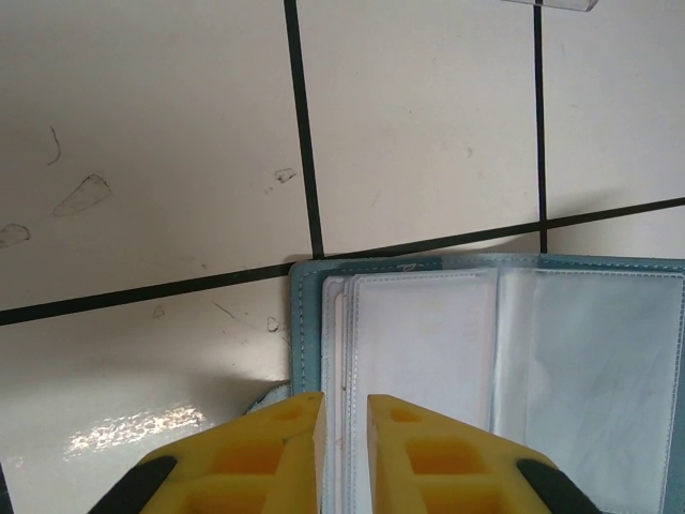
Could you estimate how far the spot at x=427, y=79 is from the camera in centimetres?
14.9 cm.
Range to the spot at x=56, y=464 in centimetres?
12.0 cm.
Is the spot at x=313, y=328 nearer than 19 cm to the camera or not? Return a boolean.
True
